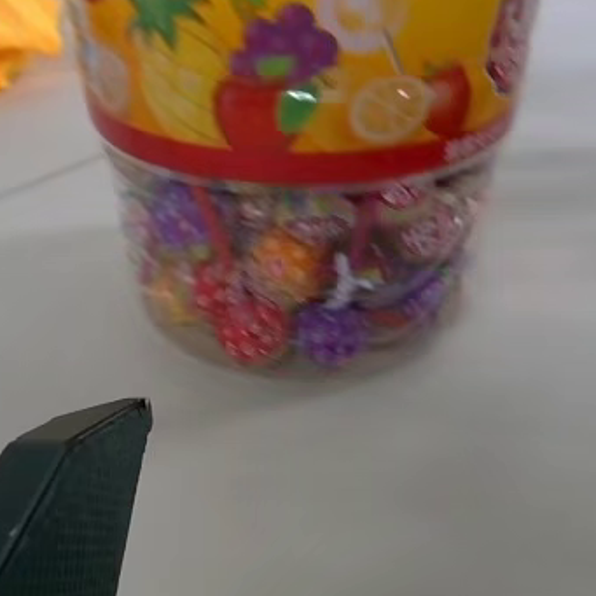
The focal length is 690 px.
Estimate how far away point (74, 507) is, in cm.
7.2
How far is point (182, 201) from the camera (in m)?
0.192
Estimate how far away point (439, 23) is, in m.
0.158
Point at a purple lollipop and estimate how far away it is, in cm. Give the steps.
Pixel: (331, 338)
Edge pixels: (298, 336), (366, 336)
Size in pixels = 366 - 298 = 68 px
Actual size ≈ 2.1 cm
Distance from the camera = focal length · actual size / size in pixels = 690 · 2.1 / 68 = 21.3 cm
